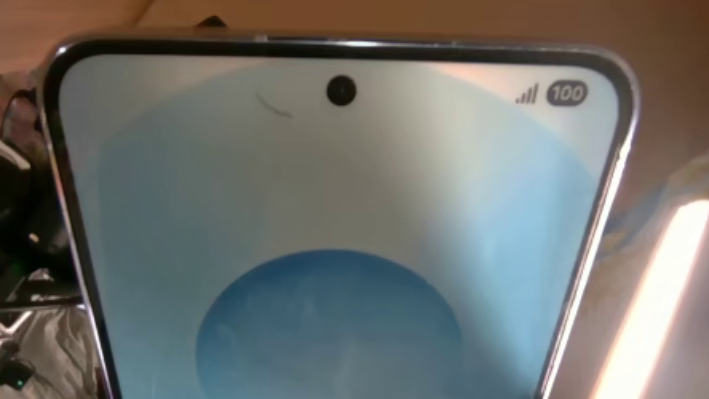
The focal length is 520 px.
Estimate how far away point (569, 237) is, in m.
0.065
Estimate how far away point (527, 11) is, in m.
0.748
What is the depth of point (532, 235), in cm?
6.5
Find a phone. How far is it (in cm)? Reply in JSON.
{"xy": [336, 193], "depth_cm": 6.3}
